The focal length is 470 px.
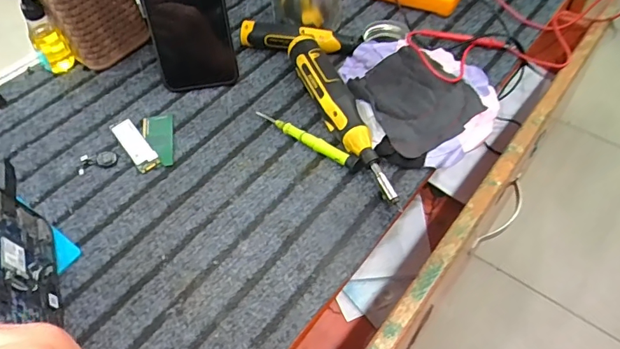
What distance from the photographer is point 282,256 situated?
39.1cm

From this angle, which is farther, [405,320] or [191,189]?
[191,189]

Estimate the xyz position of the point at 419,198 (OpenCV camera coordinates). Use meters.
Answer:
(0.148, 0.032, 0.634)

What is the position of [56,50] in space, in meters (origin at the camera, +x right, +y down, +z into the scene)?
(-0.291, -0.142, 0.539)

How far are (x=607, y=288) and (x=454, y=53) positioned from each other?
866 mm

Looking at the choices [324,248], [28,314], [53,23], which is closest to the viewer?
[28,314]

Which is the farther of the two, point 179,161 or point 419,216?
point 419,216

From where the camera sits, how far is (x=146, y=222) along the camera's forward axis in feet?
1.364

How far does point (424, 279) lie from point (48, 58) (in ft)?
1.562

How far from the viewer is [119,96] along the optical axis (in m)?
0.520

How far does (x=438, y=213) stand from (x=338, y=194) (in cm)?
25.1

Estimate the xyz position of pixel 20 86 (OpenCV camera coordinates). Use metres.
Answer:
(-0.332, -0.101, 0.537)

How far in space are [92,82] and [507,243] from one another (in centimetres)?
100.6

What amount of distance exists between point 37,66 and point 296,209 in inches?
14.59

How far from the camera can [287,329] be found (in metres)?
0.352

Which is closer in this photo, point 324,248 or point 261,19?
point 324,248

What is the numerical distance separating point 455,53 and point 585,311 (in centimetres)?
84.1

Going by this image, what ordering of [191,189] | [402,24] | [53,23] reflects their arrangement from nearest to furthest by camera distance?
[191,189] → [53,23] → [402,24]

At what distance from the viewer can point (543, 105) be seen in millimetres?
510

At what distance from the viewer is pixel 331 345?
20.77 inches

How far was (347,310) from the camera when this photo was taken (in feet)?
1.797

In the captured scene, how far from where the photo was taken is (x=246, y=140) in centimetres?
47.5

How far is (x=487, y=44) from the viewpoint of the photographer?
1.842ft
